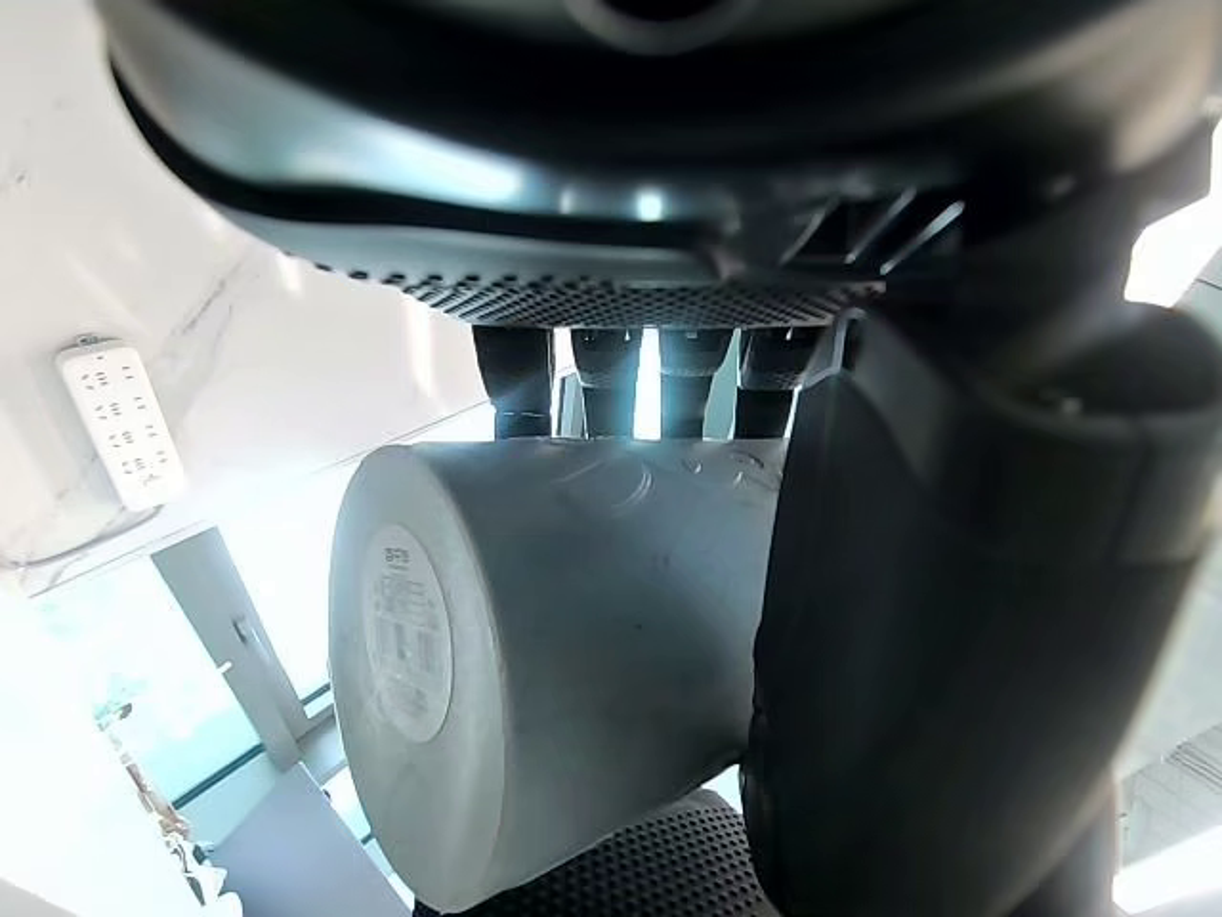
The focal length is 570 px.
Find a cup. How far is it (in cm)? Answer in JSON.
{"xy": [537, 652], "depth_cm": 7.3}
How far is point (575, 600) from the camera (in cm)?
7.7
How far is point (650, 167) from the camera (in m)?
0.048
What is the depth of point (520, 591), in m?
0.074
